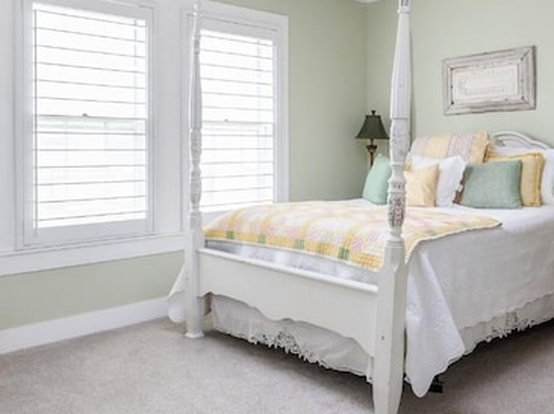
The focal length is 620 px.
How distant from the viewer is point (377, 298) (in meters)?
2.67

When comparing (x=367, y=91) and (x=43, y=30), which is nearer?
(x=43, y=30)

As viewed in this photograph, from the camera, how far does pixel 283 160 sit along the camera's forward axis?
16.1 ft

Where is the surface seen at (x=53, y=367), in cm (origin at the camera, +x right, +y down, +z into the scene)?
(-115, 83, 339)

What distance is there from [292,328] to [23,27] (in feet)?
7.45

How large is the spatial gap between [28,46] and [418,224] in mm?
2424

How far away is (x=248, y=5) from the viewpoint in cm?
460

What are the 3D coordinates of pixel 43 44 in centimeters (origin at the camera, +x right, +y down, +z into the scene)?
(-136, -95, 364)

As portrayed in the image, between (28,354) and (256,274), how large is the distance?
4.51 ft

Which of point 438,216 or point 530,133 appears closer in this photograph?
point 438,216

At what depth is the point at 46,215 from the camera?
3753 mm

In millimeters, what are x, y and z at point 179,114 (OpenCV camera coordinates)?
(-662, -642, 4238)

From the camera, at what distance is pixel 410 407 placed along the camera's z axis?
280cm

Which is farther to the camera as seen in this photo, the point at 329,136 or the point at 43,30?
the point at 329,136

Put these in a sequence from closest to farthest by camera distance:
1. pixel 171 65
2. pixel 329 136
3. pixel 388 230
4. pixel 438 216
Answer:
pixel 388 230 → pixel 438 216 → pixel 171 65 → pixel 329 136

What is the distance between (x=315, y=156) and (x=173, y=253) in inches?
58.9

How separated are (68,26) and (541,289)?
3197mm

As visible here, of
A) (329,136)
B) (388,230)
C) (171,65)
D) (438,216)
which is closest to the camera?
(388,230)

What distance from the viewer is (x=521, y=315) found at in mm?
3455

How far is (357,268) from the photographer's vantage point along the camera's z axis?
9.38 feet

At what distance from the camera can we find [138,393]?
3030mm

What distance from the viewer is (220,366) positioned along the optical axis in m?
3.34

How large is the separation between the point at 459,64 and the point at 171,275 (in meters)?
2.69
